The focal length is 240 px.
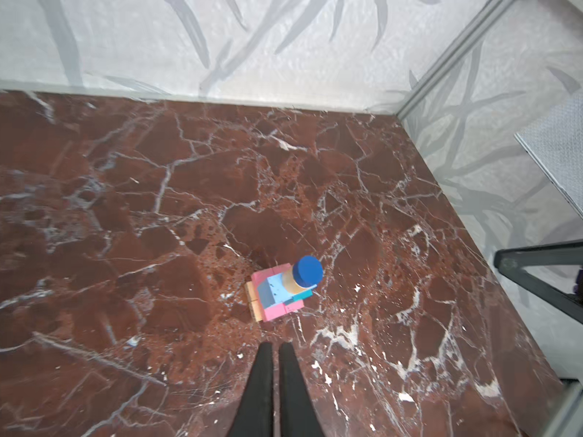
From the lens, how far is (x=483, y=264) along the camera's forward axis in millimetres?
611

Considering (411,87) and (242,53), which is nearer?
(242,53)

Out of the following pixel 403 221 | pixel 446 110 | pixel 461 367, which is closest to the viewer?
pixel 461 367

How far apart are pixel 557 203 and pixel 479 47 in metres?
0.382

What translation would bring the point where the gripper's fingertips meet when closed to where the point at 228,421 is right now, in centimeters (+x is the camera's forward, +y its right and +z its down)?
(17.9, -6.6, 16.4)

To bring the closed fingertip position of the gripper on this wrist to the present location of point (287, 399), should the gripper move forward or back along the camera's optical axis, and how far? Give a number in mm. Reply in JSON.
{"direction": "back", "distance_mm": 28}

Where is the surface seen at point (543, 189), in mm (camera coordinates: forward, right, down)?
(564, 549, -59)

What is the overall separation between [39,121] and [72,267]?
0.212 m

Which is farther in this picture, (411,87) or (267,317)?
(411,87)

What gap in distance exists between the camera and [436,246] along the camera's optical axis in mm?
567

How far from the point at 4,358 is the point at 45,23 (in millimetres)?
388

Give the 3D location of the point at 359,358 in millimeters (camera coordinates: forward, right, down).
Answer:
(372, 100, 195)

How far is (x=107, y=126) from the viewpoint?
364 millimetres

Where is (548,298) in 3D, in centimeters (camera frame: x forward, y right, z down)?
(20.1, 20.0, 5.9)

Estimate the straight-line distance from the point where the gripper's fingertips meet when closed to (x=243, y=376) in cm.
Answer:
24.9

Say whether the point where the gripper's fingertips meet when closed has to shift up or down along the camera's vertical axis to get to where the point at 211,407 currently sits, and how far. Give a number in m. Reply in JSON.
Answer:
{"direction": "down", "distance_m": 0.148}

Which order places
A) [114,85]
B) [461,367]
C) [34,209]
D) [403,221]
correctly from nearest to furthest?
[34,209] → [114,85] → [461,367] → [403,221]

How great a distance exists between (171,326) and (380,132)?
651 millimetres

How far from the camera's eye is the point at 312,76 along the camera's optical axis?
0.565 m

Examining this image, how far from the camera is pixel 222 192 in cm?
39.7

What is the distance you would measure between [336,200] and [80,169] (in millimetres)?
418

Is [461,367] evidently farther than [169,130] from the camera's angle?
Yes

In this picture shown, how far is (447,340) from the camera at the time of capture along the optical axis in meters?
0.458

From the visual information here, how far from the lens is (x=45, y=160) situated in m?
0.308

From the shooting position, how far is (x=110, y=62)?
382mm

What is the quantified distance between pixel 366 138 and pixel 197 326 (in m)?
0.558

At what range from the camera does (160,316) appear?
0.288 m
